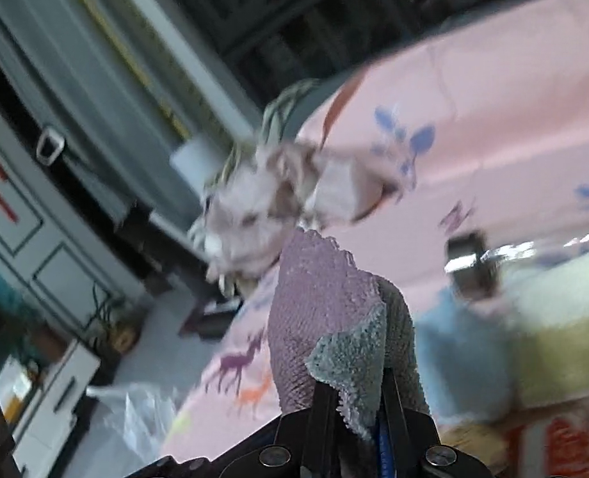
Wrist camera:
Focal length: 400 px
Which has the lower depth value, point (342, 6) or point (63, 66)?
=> point (342, 6)
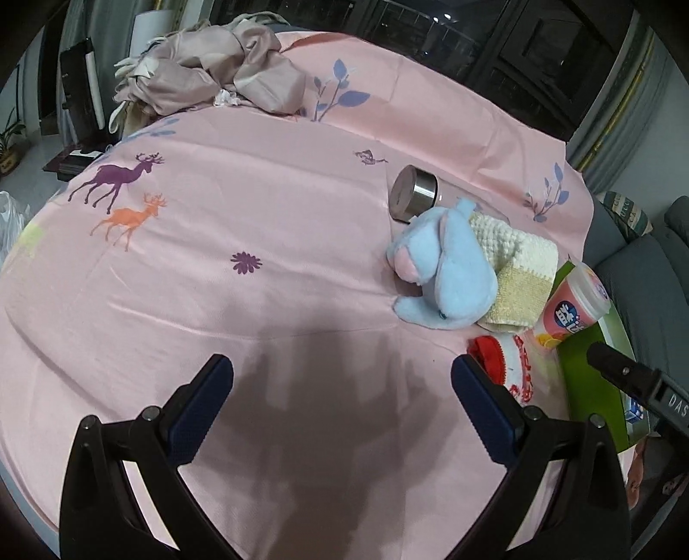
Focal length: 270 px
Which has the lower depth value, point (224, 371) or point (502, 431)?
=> point (502, 431)
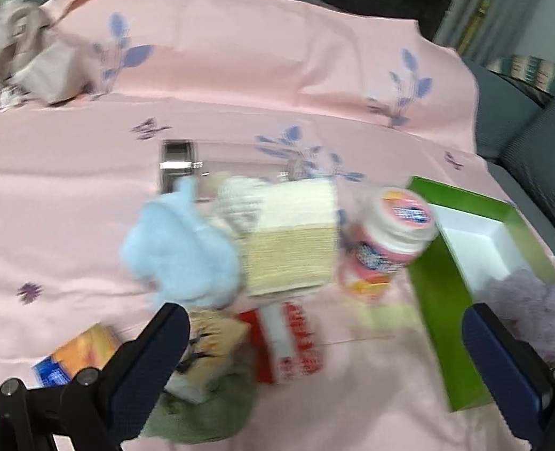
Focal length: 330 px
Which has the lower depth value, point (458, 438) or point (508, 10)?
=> point (458, 438)
